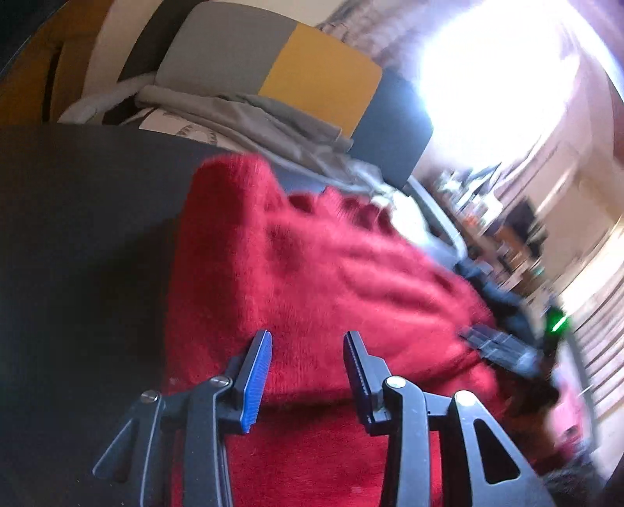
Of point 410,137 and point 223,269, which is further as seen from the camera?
point 410,137

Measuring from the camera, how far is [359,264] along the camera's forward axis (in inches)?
8.66

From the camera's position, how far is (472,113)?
3.145 ft

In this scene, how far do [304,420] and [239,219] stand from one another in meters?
0.127

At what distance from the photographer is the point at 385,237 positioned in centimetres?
29.6

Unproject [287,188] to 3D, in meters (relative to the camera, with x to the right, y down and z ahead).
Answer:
(-0.026, -0.113, 0.318)

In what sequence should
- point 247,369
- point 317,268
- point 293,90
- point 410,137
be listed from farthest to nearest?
point 410,137 > point 293,90 > point 317,268 > point 247,369

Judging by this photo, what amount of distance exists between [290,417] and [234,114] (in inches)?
26.36

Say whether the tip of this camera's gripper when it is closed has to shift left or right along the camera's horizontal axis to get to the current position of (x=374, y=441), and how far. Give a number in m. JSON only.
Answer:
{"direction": "right", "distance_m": 0.043}

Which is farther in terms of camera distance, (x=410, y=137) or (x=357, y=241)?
(x=410, y=137)

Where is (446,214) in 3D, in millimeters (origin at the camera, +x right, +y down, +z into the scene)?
(840, -339, 1247)

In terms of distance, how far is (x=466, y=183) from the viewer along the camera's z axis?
1354 mm

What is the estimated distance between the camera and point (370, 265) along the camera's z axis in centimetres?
23.0

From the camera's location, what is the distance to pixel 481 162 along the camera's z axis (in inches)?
49.89

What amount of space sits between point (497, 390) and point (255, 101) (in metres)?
0.890

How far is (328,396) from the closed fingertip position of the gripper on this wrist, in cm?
4.0

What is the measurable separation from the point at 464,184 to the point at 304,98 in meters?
1.312

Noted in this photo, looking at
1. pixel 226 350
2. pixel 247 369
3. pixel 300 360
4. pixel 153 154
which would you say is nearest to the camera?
pixel 247 369

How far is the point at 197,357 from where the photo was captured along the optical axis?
103 mm

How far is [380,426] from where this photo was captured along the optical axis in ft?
0.216

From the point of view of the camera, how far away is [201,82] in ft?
1.798

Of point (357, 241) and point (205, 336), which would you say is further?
point (357, 241)

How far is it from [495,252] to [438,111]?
1.022 metres

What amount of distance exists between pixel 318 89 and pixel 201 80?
1.322ft

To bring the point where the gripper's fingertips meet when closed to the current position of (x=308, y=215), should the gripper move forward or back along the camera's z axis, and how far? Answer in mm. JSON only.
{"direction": "forward", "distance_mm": 99}

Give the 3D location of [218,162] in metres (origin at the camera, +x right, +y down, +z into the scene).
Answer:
(-0.062, -0.077, 0.150)

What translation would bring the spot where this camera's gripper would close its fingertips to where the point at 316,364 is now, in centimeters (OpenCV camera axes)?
(0.6, 2.0, 0.2)
